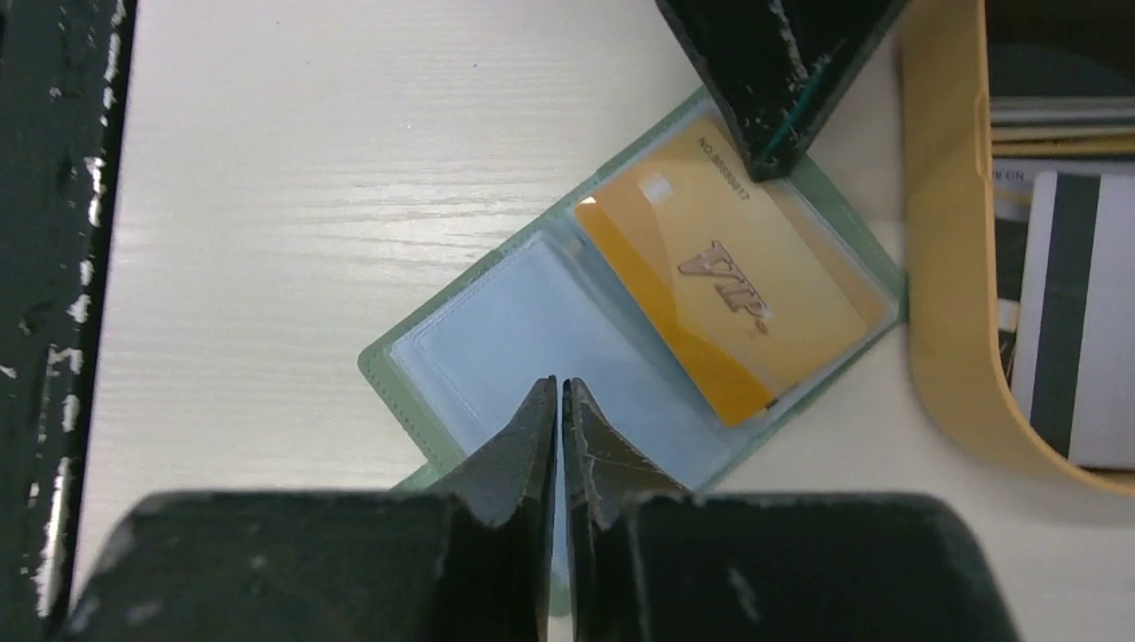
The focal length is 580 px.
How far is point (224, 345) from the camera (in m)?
0.189
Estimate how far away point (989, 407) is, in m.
0.152
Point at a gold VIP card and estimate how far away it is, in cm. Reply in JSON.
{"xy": [758, 300], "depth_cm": 18.0}
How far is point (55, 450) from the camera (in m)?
0.183
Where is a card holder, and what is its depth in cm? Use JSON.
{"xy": [537, 317], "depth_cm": 19.0}
